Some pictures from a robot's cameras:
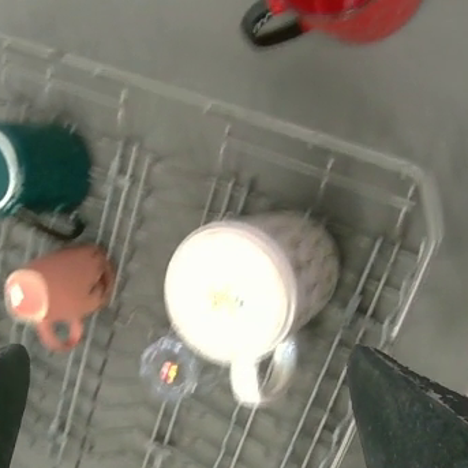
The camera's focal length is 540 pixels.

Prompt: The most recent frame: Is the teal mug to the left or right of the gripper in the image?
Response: Left.

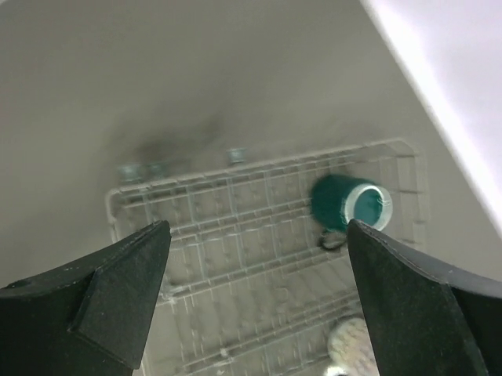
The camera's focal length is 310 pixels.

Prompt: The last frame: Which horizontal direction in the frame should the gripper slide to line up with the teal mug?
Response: Right.

